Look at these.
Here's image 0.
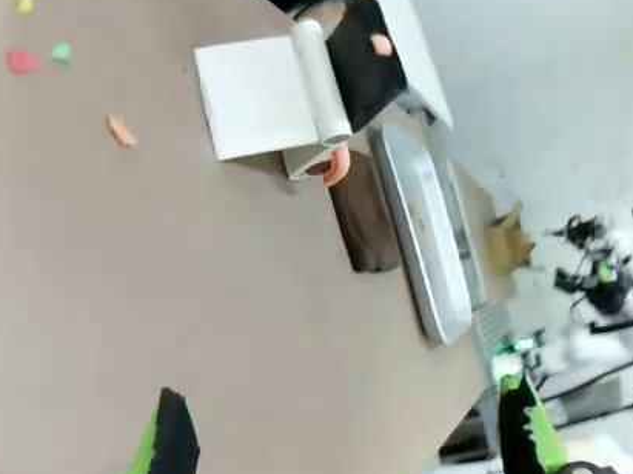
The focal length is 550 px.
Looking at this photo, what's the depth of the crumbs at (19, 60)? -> 27.4cm
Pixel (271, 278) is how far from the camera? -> 45.9cm
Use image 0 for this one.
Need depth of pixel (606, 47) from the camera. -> 363.5cm
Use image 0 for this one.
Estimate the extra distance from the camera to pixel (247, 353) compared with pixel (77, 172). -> 9.8cm
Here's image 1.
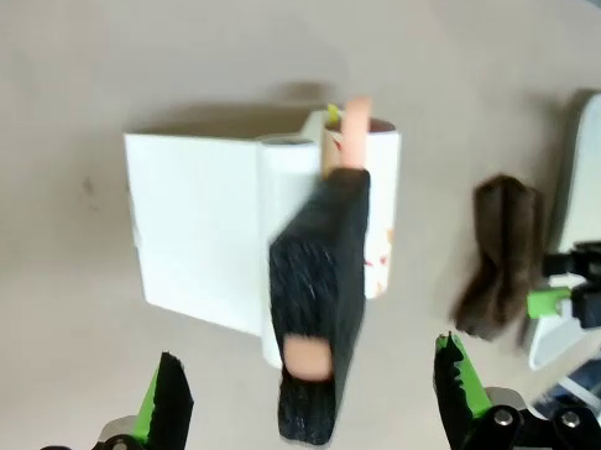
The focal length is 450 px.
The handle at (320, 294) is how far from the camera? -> 12.7cm
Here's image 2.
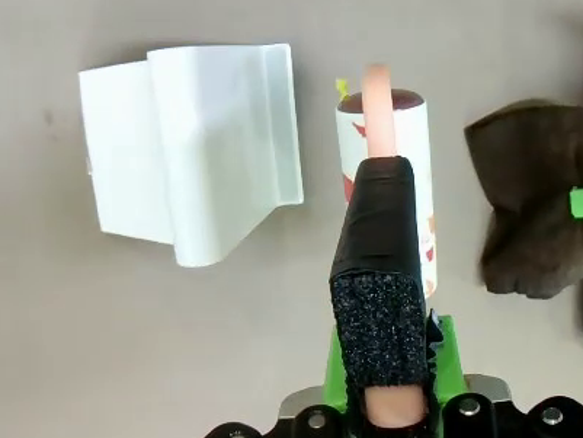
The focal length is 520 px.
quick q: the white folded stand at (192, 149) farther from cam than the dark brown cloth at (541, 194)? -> no
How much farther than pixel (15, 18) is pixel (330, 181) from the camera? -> 9.4cm
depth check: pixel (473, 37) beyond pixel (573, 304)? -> no
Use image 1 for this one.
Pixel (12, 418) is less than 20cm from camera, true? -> no
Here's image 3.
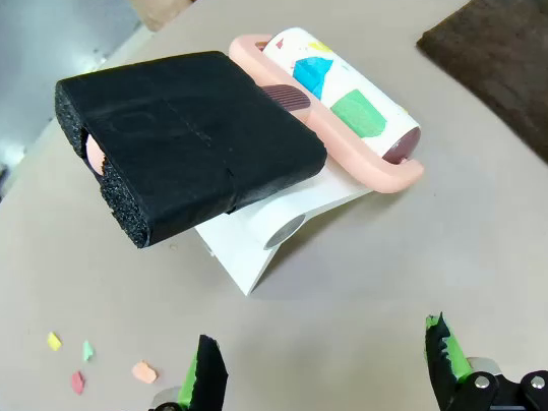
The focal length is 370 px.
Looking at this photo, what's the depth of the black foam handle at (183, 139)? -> 12.0cm
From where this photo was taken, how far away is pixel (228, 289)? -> 24.7cm
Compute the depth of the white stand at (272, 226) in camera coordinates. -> 15.4cm
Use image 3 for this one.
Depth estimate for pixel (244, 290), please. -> 24.1cm
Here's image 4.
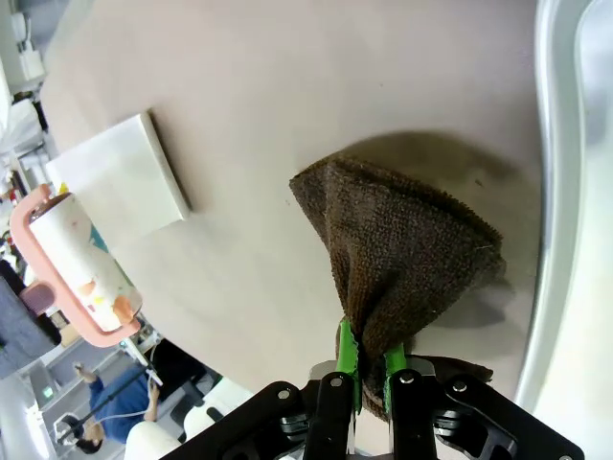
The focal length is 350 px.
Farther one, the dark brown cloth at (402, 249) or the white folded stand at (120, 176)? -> the white folded stand
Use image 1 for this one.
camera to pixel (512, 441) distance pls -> 8.7cm
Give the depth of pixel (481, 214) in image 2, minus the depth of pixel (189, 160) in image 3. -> 31.1cm
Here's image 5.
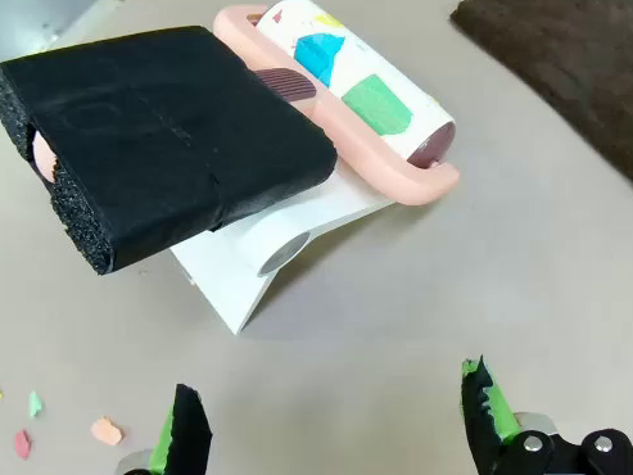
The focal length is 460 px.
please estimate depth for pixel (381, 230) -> 24.2cm
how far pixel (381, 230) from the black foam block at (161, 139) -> 14.9cm
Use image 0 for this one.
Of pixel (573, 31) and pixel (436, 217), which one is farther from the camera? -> pixel (573, 31)
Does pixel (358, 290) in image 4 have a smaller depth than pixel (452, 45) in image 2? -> yes
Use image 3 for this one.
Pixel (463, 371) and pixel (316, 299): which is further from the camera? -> pixel (316, 299)
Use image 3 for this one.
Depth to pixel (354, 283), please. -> 23.0cm
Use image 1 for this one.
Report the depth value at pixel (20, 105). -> 18.9cm
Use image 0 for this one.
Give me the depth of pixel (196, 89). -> 43.6cm
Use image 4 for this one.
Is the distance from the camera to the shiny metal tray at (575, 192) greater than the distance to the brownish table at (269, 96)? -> no
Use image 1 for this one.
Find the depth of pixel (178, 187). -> 21.7cm
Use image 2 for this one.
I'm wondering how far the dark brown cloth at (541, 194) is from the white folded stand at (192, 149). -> 28.9cm
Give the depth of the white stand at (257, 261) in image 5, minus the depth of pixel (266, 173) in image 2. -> -17.6cm
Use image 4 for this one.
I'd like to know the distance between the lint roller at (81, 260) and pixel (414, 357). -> 21.7cm
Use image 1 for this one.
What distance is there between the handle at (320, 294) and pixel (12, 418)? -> 25.0cm
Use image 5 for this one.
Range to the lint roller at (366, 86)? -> 19.2cm
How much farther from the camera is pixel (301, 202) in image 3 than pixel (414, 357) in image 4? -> 4.2cm
